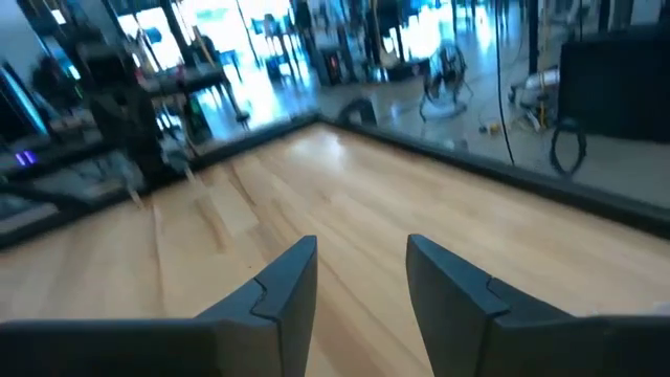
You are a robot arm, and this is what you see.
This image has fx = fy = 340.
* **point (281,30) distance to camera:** 475.1 centimeters.
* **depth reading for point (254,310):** 6.0 centimeters.
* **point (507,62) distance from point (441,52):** 137.9 centimeters.
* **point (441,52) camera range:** 301.7 centimeters.
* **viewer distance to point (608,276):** 25.5 centimeters.
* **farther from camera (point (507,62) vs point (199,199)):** Point (507,62).
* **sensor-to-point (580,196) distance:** 32.5 centimeters.
